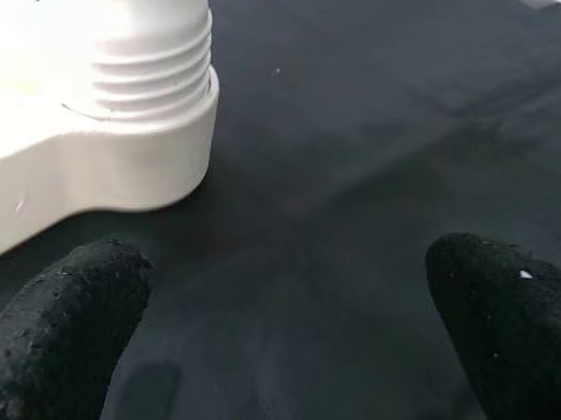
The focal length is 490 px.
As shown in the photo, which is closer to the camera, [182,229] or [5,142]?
[5,142]

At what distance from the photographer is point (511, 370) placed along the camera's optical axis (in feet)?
0.251

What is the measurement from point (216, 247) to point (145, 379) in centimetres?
6.3

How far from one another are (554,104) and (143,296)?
1.072 ft

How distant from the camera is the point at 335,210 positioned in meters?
0.230

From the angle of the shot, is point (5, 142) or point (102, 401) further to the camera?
point (5, 142)

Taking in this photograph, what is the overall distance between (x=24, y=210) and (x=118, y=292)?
0.110 metres

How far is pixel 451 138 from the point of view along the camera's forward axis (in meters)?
0.289

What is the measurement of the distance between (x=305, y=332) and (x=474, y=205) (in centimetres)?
11.9

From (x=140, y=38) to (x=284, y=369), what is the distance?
121mm

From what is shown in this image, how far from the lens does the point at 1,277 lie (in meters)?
0.174

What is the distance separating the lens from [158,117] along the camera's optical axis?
0.563 ft

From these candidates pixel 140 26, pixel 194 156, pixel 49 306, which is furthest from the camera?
pixel 194 156

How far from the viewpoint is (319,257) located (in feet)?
0.686

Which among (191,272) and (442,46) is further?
(442,46)

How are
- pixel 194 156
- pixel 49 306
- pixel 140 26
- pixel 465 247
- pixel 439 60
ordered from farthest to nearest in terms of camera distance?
pixel 439 60 > pixel 194 156 > pixel 140 26 > pixel 465 247 > pixel 49 306

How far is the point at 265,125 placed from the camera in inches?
10.50

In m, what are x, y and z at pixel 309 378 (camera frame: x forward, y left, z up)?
(0.171, -0.010, -0.059)

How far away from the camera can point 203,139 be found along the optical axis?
0.200 metres

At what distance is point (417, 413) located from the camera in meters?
0.168

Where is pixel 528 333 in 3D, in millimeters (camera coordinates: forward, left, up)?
(74, -36, -18)

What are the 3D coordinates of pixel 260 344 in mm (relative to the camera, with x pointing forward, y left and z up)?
(177, 8, -49)
